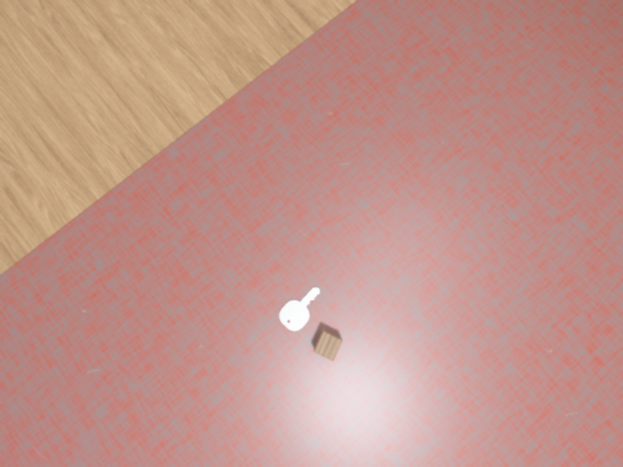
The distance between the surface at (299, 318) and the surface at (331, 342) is 43 millimeters.
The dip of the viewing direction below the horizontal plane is 80°.
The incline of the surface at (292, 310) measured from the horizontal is 0°.
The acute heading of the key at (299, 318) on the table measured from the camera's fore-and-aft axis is 47°.
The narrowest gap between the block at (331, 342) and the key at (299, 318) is 18 millimeters.
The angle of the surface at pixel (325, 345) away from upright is 90°.
